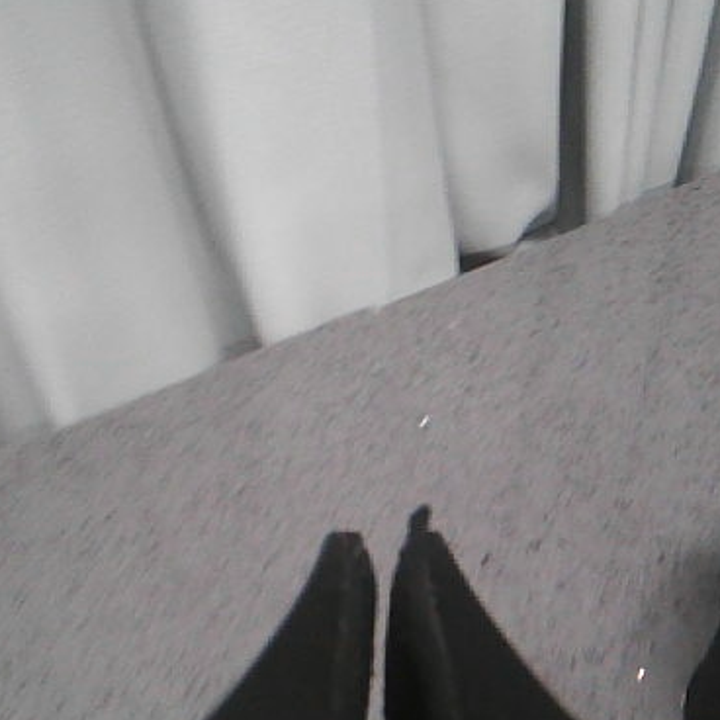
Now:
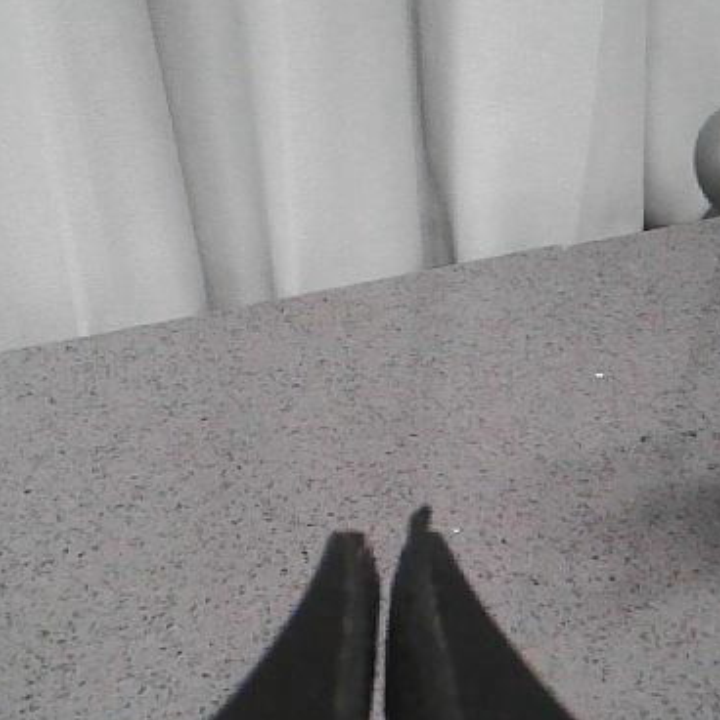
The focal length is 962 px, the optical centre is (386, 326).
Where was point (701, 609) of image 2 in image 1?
out of view
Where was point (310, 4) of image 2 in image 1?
[18, 111]
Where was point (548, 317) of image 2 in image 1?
[367, 409]
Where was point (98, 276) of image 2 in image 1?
out of view
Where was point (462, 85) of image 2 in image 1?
[231, 161]
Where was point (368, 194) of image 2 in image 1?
[141, 299]
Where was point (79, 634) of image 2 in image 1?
out of view
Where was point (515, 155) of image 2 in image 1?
[306, 227]
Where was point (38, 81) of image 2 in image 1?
out of view
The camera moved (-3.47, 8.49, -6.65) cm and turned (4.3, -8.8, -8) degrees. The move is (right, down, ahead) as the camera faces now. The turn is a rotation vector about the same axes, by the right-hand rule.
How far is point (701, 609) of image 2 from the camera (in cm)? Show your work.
Match in image 1: out of view, so can't triangulate
Depth ≈ 37.3 cm
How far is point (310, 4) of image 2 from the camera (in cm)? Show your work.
Match in image 1: (18, 111)
Lens distortion: small
Without the rotation = (18, 111) rotated by (-4.3, 8.8, 8) degrees = (209, 157)
Shift in y = 157 − 4 = 153 px
Pixels from centre = 157 − 326 = -169 px
Depth = (focal length × move down − pixels from centre × move ahead) / shift = (962 × 8.49 − (-169) × (-6.65)) / 153 = (8167.38 − 1123.85) / 153 = 7043.53 / 153 = 46.0 cm
